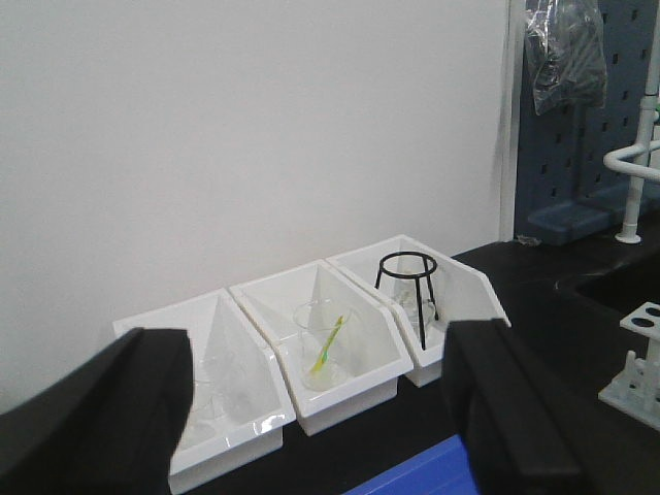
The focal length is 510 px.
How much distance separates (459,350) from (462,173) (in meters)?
0.901

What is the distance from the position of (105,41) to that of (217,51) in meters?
0.139

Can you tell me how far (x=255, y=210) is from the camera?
2.586 feet

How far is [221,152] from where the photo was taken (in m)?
0.736

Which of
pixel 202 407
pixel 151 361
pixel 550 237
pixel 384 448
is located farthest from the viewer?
pixel 550 237

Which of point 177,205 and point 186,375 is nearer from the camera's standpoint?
point 186,375

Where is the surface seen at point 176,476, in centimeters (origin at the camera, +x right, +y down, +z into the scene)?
(-14.7, 25.9, 53.2)

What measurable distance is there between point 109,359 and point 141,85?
0.631 metres

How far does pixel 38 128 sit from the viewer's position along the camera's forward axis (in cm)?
62.5

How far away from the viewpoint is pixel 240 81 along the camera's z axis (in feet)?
2.362

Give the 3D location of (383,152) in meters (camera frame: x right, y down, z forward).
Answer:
(0.109, -0.127, 0.866)

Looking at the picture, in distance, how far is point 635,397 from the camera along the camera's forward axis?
24.49 inches

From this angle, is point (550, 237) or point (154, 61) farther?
point (550, 237)

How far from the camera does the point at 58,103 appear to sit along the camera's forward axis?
626mm

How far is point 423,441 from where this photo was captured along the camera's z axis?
584 mm

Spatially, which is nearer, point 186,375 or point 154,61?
point 186,375

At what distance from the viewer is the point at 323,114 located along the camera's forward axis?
0.794 metres

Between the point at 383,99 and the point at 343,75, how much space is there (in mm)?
84

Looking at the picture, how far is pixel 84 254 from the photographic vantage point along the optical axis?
0.690m

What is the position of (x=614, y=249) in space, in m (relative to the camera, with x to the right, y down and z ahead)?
(0.562, 0.043, 0.982)

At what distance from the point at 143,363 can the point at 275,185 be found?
0.694 meters

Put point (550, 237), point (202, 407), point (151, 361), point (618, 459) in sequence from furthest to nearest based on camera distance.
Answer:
point (550, 237)
point (202, 407)
point (151, 361)
point (618, 459)

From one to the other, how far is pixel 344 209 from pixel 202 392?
0.371m
